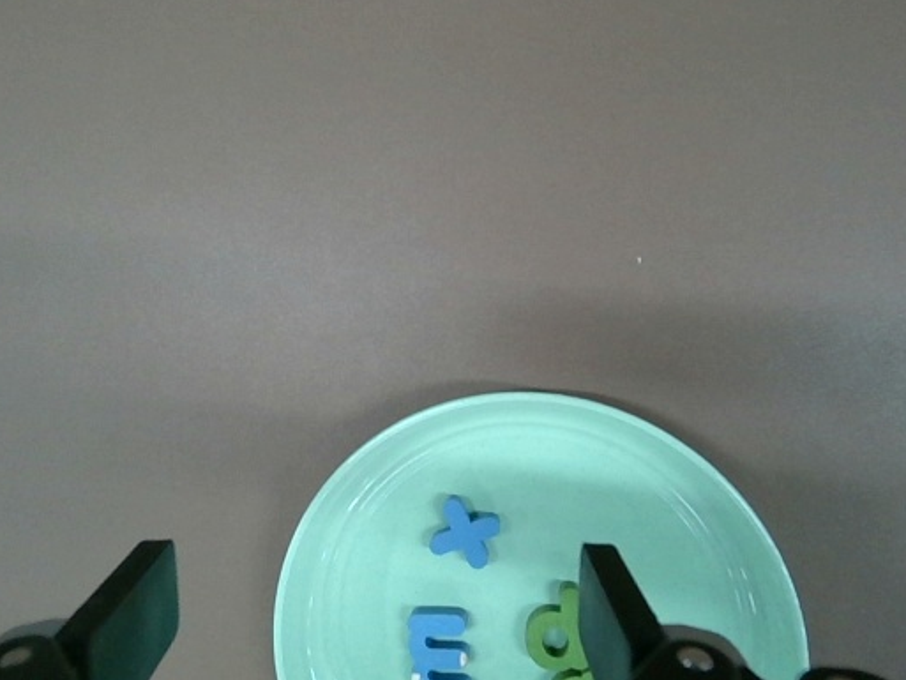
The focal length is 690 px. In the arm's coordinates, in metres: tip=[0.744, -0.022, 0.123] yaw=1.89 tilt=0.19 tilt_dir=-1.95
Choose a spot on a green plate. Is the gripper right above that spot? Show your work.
Green plate: at (574, 472)
Where the gripper would land: (440, 481)
Error right in the picture ≈ 0.055 m
Error up in the picture ≈ 0.004 m
Picture right, in the arm's axes = (cos(yaw), sin(yaw)) = (cos(1.89), sin(1.89)) = (-0.314, 0.949)
Picture up, in the arm's axes = (-sin(yaw), cos(yaw)) = (-0.949, -0.314)
Move = error right × picture right + error up × picture up = 0.055 × (-0.314, 0.949) + 0.004 × (-0.949, -0.314) = (-0.021, 0.051) m
Target = tip + move = (0.744, -0.022) + (-0.021, 0.051) = (0.723, 0.029) m
Distance to move = √((-0.021)² + 0.051²) = 0.055 m
Lined up (within 0.02 m)? 0.055 ≥ 0.02, so no
